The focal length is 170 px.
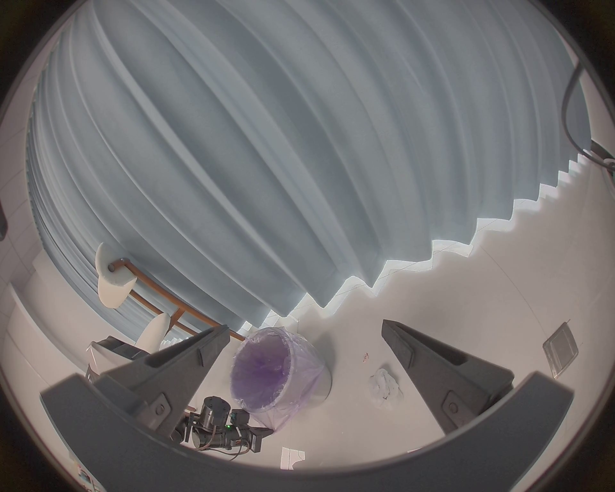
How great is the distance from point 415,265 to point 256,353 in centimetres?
64.4

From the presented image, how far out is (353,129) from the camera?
1.070 feet

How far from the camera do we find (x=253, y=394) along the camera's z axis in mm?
365

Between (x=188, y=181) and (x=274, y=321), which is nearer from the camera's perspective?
(x=188, y=181)

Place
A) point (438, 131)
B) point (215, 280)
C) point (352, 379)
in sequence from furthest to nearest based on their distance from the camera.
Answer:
1. point (215, 280)
2. point (352, 379)
3. point (438, 131)

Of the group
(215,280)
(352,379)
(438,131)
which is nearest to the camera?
(438,131)

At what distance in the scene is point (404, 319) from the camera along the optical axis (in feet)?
1.523

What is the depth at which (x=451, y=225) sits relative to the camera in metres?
0.430

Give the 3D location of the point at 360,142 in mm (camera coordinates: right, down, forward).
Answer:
(123, -247, 341)

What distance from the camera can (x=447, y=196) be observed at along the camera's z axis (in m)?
0.376

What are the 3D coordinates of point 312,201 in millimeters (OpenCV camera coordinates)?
(14, -126, 454)

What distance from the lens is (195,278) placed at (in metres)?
0.596

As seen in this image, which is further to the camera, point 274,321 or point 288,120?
point 274,321

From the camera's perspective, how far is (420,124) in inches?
11.13

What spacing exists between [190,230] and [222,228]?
0.107 m

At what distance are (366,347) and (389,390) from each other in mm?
157

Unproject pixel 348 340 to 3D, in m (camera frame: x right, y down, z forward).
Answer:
(0.142, 0.328, 0.527)

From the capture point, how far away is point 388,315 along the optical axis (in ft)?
1.668

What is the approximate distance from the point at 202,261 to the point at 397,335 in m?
0.706

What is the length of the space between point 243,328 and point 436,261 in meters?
0.930

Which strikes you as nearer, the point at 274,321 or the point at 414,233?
the point at 414,233

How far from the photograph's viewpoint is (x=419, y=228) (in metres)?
0.451

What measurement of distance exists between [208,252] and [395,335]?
1.893 ft
